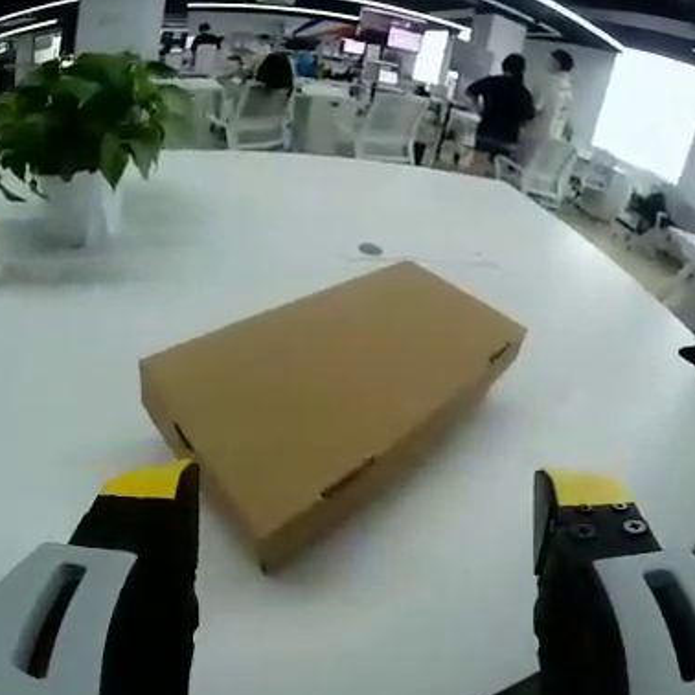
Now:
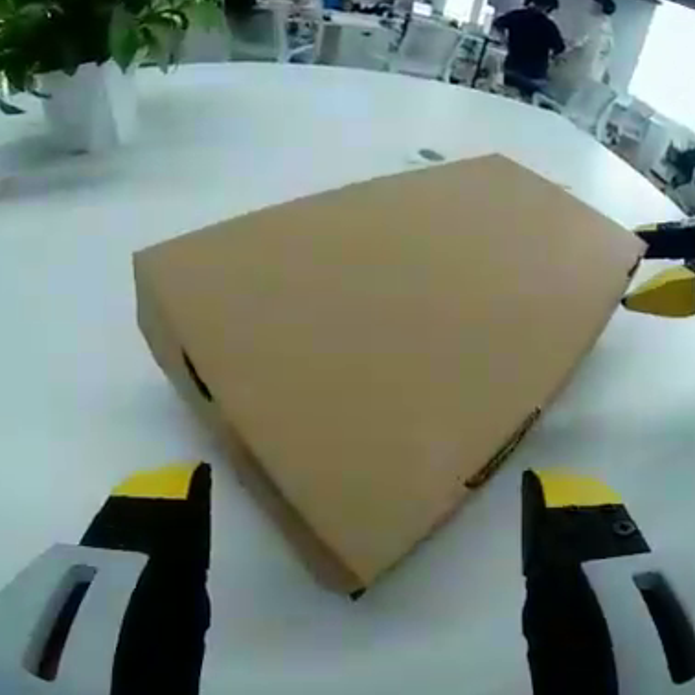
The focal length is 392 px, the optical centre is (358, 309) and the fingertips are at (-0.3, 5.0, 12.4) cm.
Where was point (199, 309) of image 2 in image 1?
[184, 400]
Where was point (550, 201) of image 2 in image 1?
[448, 303]
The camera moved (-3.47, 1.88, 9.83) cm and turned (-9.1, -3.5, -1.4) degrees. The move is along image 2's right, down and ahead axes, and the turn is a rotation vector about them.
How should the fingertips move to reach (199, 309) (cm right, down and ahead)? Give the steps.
In image 1: (184, 400)
Lens distortion: too large to triangulate
Estimated depth: about 13.5 cm
Right of the camera: about -5.8 cm
Down from the camera: about 0.0 cm
Offset = (right, down, depth) - fingertips = (-5.8, 0.0, 13.5) - (-0.3, 5.0, 12.4) = (-5.5, -5.0, 1.1) cm
Would closing now pinch that exact spot? no
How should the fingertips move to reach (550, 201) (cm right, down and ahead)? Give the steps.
In image 1: (448, 303)
Lens distortion: too large to triangulate
Estimated depth: about 24.5 cm
Right of the camera: about 13.5 cm
Down from the camera: about -7.6 cm
Offset = (right, down, depth) - fingertips = (13.5, -7.6, 24.5) - (-0.3, 5.0, 12.4) = (13.8, -12.6, 12.1) cm
Would closing now pinch that exact spot? no
